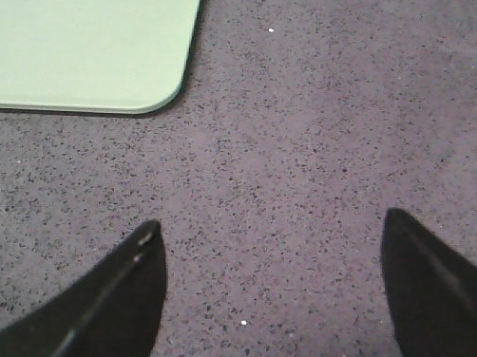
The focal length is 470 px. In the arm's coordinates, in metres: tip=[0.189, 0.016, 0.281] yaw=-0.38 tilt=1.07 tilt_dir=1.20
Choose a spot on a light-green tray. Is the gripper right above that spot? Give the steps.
Light-green tray: at (83, 11)
Going straight down, the gripper lands: below the picture
Gap right in the picture ≈ -0.185 m
Gap up in the picture ≈ 0.321 m
Picture right, in the arm's axes = (cos(yaw), sin(yaw)) = (cos(-0.38), sin(-0.38)) = (0.929, -0.371)
Picture up, in the arm's axes = (-sin(yaw), cos(yaw)) = (0.371, 0.929)
Move = gap right × picture right + gap up × picture up = -0.185 × (0.929, -0.371) + 0.321 × (0.371, 0.929) = (-0.053, 0.367) m
Target = tip + move = (0.189, 0.016) + (-0.053, 0.367) = (0.136, 0.383) m
Length of the move = √((-0.053)² + 0.367²) = 0.371 m
Lined up (within 0.02 m)? 0.371 ≥ 0.02, so no
